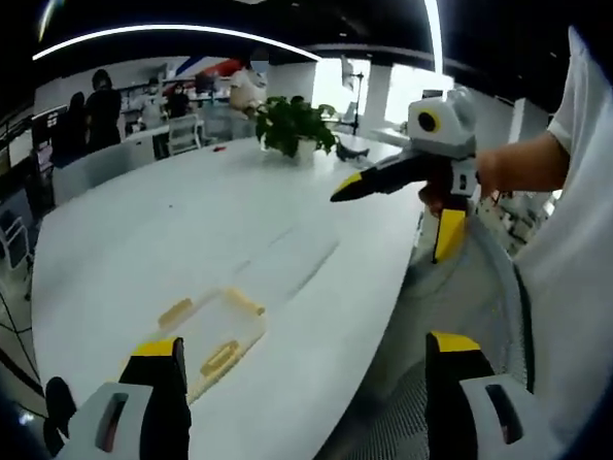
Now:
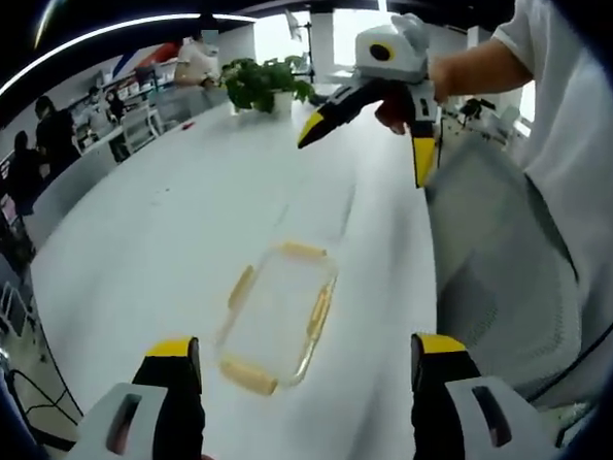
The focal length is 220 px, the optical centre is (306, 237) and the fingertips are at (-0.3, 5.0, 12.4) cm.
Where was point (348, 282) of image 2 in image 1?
[269, 344]
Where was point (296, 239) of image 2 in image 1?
[241, 290]
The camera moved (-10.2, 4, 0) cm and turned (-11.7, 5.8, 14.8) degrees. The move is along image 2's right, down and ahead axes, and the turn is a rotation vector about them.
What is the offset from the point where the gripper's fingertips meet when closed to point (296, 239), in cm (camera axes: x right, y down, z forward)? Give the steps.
Same point in image 1: (241, 290)
Lens distortion: small
With the camera's turn undone = (241, 290) rotated by (11.7, -5.8, -14.8) degrees = (229, 263)
Shift in x = 229 - 296 = -67 px
Pixels from centre = 229 - 306 = -77 px
Depth = (focal length * move right - pixels from centre * move ahead) / shift = (220 * (-10.2) - (-77) * 0) / (-67) = (-2244 - 0) / (-67) = -2244 / (-67) = 33.5 cm
Right of the camera = (x - centre x) * depth / focal length = (296 - 306) * 33.5 / 220 = -1.5 cm
Down from the camera = (y - centre y) * depth / focal length = (239 - 237) * 33.5 / 220 = 0.3 cm
Offset = (right, down, depth) - fingertips = (-1.5, 0.3, 33.5) - (-0.3, 5.0, 12.4) = (-1.2, -4.7, 21.1) cm
Would the fingertips close on that exact spot? no
